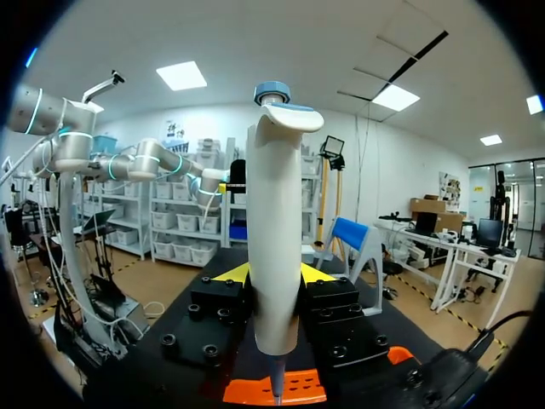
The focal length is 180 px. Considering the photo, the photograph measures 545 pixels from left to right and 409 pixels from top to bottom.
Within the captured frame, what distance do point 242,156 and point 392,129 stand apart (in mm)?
2923

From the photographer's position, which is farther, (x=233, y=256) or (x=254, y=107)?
(x=254, y=107)

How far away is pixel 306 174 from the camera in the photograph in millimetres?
2252

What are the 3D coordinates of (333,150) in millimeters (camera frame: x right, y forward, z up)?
(694, 2058, 600)

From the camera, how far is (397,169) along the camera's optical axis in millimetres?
2846

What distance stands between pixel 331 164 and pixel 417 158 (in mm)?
2276

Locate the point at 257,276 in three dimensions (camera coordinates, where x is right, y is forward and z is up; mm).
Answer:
(-9, 78, -36)

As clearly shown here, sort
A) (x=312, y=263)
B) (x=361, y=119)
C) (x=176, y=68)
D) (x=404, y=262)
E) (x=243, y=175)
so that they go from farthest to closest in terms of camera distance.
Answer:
(x=361, y=119) → (x=404, y=262) → (x=176, y=68) → (x=312, y=263) → (x=243, y=175)

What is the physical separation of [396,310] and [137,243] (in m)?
3.469

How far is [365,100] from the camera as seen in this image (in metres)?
2.234

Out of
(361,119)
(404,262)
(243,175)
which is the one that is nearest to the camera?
(243,175)

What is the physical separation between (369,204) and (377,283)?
2.758 m

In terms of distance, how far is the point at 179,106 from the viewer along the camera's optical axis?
8.596 ft

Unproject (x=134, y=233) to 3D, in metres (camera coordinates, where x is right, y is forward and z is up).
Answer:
(-2.501, 2.392, -0.586)

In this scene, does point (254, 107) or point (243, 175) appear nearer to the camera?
point (243, 175)

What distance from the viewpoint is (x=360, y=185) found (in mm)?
2802

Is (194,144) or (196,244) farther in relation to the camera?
(194,144)

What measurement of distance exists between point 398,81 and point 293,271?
2616 mm

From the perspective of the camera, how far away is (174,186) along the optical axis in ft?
7.077

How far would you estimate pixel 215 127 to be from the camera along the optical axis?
105.75 inches

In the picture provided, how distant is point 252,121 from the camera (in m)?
2.712

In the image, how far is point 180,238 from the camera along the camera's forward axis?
2.452 meters

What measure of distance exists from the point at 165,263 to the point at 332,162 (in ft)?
9.399
